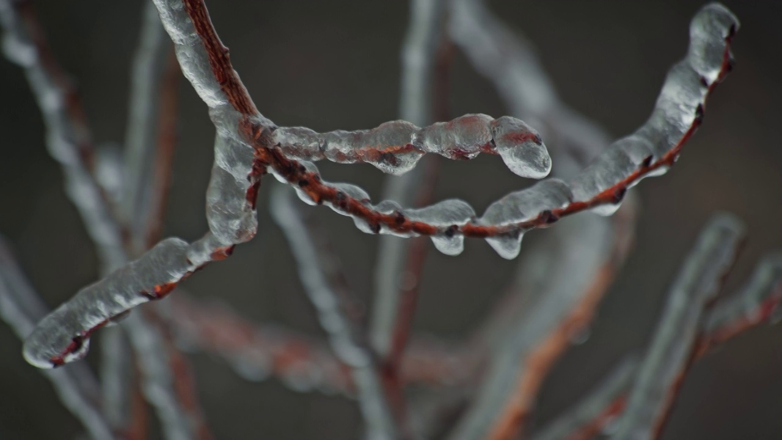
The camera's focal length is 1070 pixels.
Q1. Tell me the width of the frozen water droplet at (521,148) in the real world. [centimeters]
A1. about 0.9 centimeters

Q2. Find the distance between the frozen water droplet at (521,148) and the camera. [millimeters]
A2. about 228 millimeters

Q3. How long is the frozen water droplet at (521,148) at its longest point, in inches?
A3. about 0.6 inches

